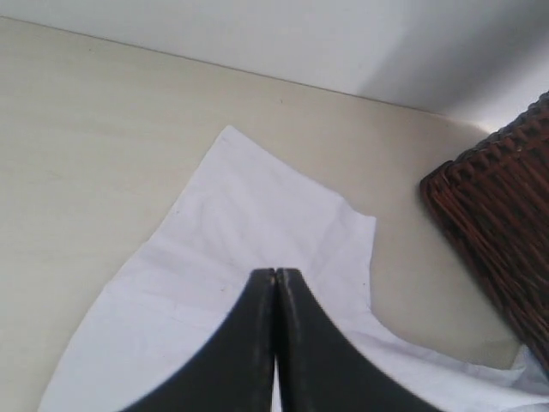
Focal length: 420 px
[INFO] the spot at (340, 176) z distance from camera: 42.9 cm
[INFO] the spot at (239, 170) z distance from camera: 38.5 cm
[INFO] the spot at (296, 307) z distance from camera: 9.2 cm
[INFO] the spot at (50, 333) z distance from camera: 26.8 cm
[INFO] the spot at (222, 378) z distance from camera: 6.7 cm
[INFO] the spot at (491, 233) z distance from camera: 39.4 cm
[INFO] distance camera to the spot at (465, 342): 38.8 cm
